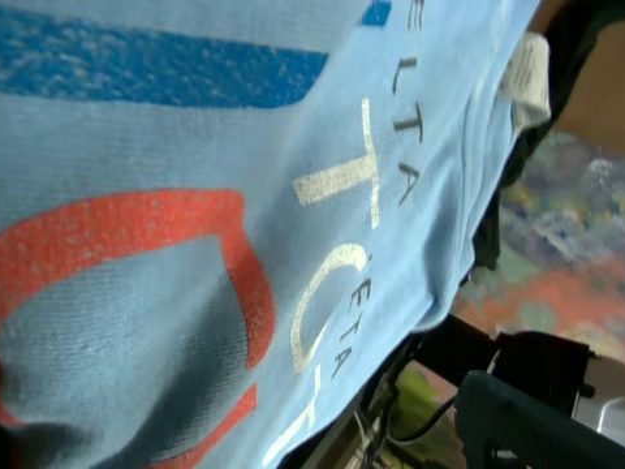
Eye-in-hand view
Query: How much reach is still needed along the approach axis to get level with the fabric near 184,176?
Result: 0.6 cm
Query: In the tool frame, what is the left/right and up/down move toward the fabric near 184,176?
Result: left 1.3 cm / up 4.7 cm
